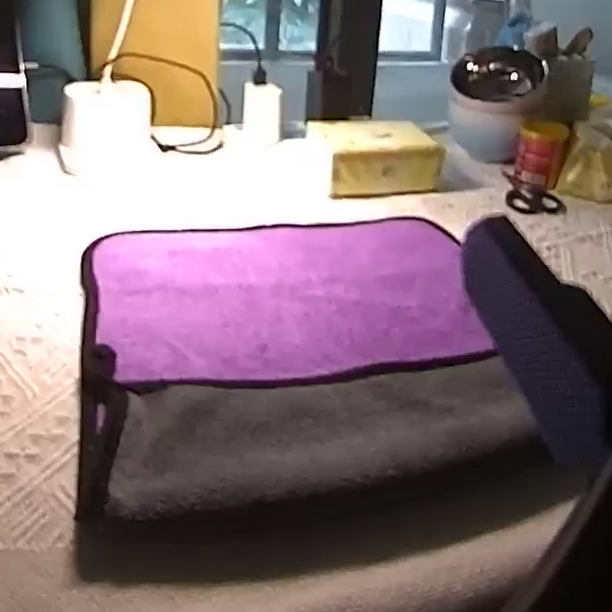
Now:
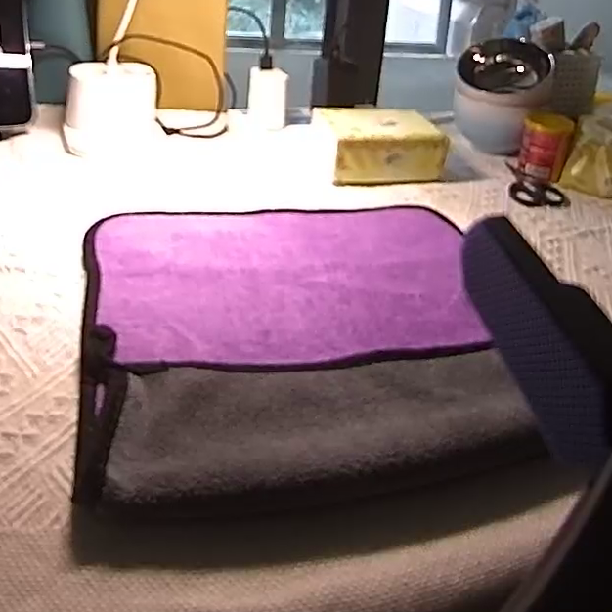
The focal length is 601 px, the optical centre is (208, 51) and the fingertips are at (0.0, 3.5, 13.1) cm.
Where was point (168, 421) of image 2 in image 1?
[168, 438]
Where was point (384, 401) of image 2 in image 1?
[383, 413]
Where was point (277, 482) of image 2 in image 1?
[277, 496]
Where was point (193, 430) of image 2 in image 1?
[192, 446]
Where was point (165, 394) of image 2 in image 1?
[165, 411]
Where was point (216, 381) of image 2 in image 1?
[215, 397]
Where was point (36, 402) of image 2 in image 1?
[37, 421]
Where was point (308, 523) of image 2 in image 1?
[308, 535]
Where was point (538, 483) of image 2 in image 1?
[539, 488]
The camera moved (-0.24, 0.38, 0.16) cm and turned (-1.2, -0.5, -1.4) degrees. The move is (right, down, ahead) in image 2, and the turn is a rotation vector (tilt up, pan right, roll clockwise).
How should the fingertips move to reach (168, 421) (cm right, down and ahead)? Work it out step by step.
Match in image 1: (168, 438)
Lens distortion: too large to triangulate
Depth by eye ≈ 23.8 cm
Right of the camera ≈ -1.8 cm
Down from the camera ≈ 17.0 cm
From the fingertips = (right, down, depth) − fingertips = (-1.8, 17.0, 23.8) − (0.0, 3.5, 13.1) = (-1.8, 13.5, 10.7) cm
If I closed now, would that point be between the fingertips? no
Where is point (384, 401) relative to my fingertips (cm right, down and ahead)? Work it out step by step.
Match in image 1: (383, 413)
Lens distortion: too large to triangulate
Depth by eye ≈ 25.7 cm
Right of the camera ≈ 8.9 cm
Down from the camera ≈ 17.7 cm
From the fingertips = (right, down, depth) − fingertips = (8.9, 17.7, 25.7) − (0.0, 3.5, 13.1) = (8.9, 14.2, 12.6) cm
If I closed now, would that point be between the fingertips? no
